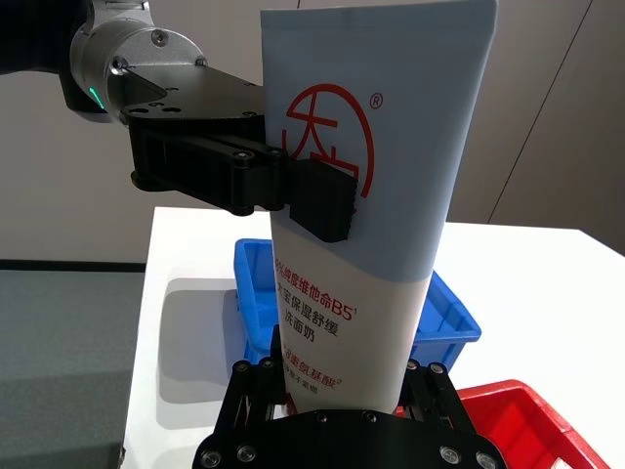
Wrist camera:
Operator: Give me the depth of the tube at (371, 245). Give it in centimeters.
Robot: 10.2
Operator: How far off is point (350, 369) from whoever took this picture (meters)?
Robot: 0.121
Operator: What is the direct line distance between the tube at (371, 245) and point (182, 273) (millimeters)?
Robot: 447
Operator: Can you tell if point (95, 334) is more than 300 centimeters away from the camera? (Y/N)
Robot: N
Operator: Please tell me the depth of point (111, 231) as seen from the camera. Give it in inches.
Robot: 55.0
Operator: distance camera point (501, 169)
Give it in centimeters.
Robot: 159.5
